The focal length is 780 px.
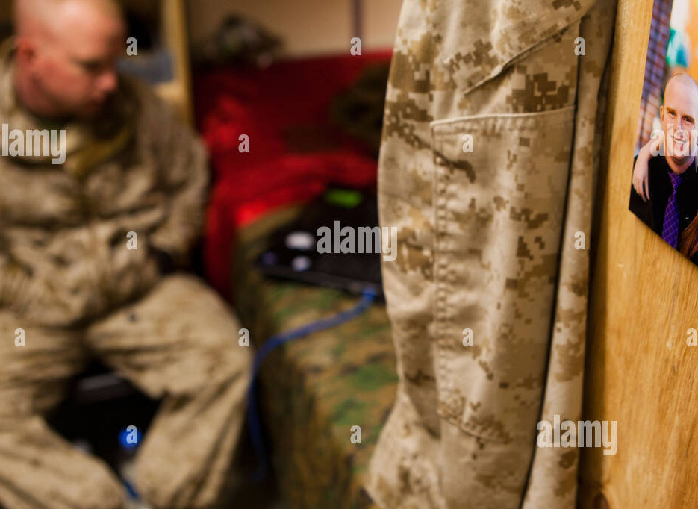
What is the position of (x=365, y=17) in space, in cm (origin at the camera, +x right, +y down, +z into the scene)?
(6, -85, 280)

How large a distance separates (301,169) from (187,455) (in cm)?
79

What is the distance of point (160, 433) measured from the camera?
1656 mm

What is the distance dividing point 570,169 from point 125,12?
1.97m

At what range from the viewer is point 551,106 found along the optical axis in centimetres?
71

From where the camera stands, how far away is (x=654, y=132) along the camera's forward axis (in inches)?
25.6

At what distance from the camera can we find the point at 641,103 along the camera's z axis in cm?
67

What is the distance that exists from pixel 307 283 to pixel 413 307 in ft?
2.80

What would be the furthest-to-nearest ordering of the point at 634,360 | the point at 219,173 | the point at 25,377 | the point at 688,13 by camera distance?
the point at 219,173 → the point at 25,377 → the point at 634,360 → the point at 688,13

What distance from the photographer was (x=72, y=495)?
1.51 meters

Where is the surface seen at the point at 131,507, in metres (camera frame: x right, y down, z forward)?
(-0.53, 0.61, 1.86)

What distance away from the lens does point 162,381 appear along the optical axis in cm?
173

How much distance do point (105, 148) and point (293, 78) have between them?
100 cm

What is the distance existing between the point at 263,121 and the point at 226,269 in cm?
49

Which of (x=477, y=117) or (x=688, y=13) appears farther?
(x=477, y=117)

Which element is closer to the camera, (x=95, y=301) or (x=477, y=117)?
(x=477, y=117)

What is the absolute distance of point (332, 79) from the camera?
2588 mm

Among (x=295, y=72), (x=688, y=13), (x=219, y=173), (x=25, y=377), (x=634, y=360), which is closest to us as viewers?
(x=688, y=13)

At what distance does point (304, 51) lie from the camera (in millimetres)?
2791

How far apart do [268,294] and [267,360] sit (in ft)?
0.48

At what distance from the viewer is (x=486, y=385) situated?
0.81m

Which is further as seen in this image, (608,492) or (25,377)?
(25,377)

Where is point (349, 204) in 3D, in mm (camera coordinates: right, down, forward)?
(2, -121, 1879)
